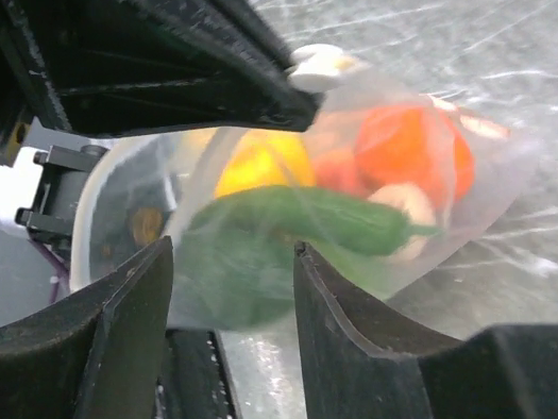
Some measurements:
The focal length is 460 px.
Prompt: The spot at pixel column 535, row 228 is how far from the camera? Measure in inches.
Response: approx. 14.3 inches

Prompt: Looking at this photo, is the spot at pixel column 110, row 76 or the spot at pixel column 457, row 5 farther from where the picture was taken?
Response: the spot at pixel column 457, row 5

Prompt: the camera and the spot at pixel column 274, row 120 less than 10 inches apart?
Response: yes

Prompt: Find the distance between the spot at pixel column 491, row 57 and the camera. Measure in inches.
Response: approx. 16.5 inches

Prompt: Which is closer to where the photo was taken from, the spot at pixel column 424, row 9 or the spot at pixel column 170, row 275?
Response: the spot at pixel column 170, row 275

Prompt: For the log: distance between the spot at pixel column 457, row 5 and the spot at pixel column 110, row 76? Measure in inches.
Response: approx. 16.5 inches

